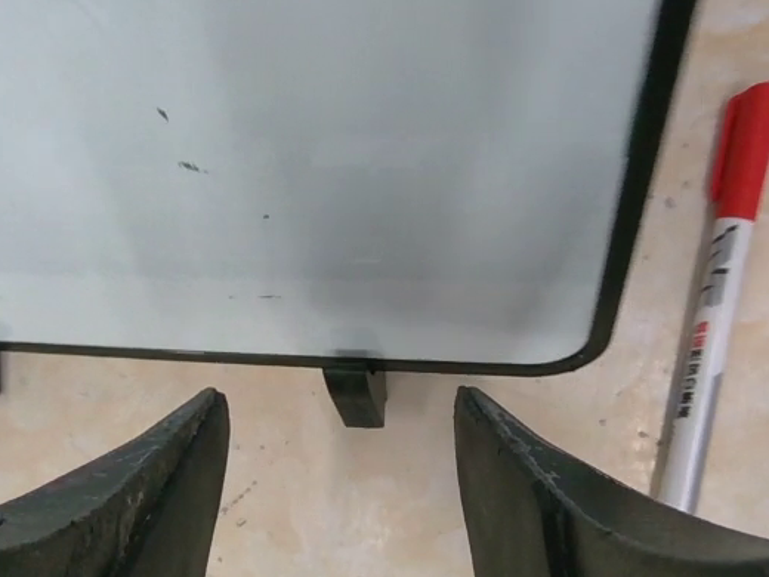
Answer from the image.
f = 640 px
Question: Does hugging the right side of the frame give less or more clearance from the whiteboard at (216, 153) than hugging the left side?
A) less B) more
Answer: B

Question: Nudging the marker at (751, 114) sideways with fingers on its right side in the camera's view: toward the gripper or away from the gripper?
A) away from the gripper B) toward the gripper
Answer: B

